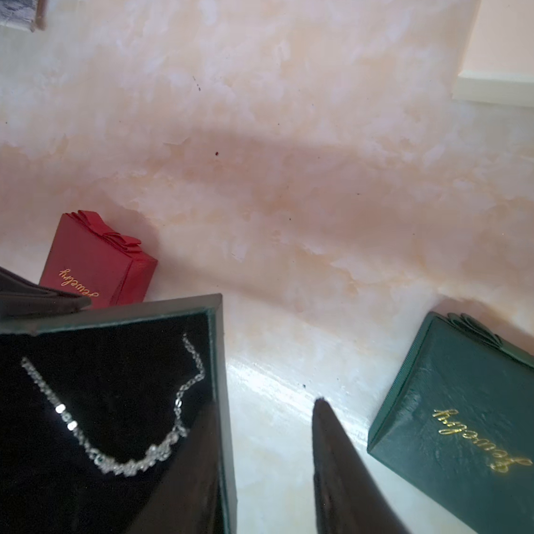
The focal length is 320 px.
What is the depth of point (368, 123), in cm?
21.1
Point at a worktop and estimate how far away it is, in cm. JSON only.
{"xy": [298, 163], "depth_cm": 22.7}
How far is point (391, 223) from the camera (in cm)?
20.3
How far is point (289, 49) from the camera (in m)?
0.234
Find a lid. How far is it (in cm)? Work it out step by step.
Location: (489, 428)
Endpoints: (438, 503), (529, 354)
Apparent size = √((529 − 438)² + (503 − 354)²) = 175 px
Real size ≈ 8.7 cm
Distance from the camera = focal length × real size / apparent size = 320 × 8.7 / 175 = 15.9 cm
